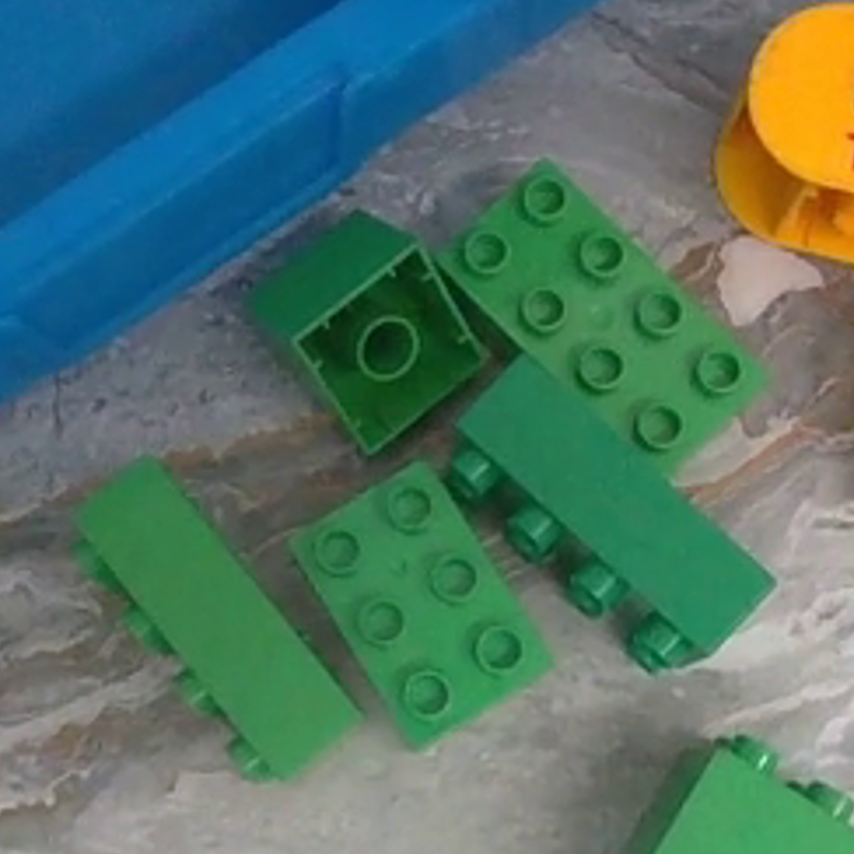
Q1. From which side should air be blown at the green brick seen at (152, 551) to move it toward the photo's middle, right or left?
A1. left

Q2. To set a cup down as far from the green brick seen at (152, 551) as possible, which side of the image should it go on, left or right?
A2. right

